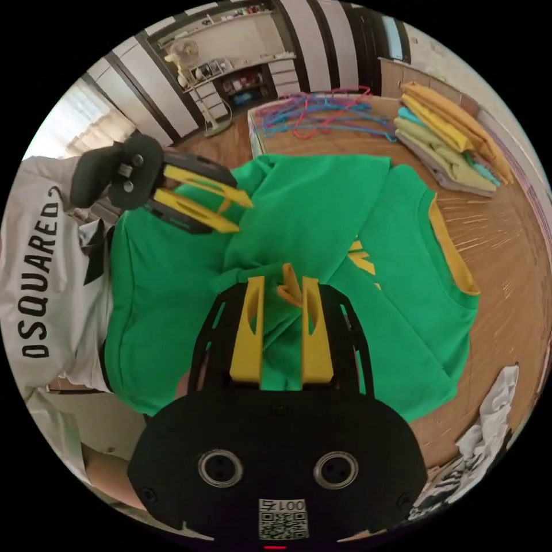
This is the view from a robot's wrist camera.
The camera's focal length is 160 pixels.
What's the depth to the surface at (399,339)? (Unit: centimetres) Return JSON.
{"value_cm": 16.1}

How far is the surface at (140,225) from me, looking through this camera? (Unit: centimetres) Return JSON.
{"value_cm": 22.6}

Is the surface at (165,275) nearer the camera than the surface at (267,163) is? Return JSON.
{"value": true}

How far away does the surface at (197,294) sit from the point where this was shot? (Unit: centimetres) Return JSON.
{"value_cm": 22.7}

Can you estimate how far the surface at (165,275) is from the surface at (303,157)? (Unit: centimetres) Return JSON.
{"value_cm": 32.5}

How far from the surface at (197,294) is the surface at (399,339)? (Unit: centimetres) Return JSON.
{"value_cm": 28.7}

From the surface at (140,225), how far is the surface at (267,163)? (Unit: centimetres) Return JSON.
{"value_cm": 26.8}

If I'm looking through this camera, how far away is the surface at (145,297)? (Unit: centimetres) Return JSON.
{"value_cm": 22.0}

